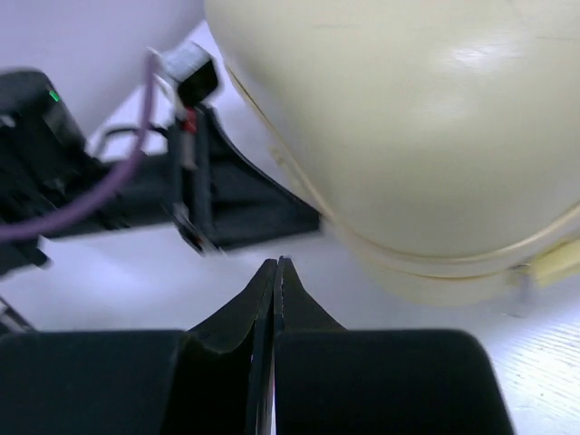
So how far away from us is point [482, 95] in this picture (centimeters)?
15.3 cm or so.
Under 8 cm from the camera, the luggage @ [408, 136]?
no
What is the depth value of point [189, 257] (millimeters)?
That's 430 mm.
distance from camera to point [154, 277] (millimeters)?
431 mm, roughly.
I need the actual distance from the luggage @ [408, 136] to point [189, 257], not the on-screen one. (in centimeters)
The distance is about 33.0 cm.
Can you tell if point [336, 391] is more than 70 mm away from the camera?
no
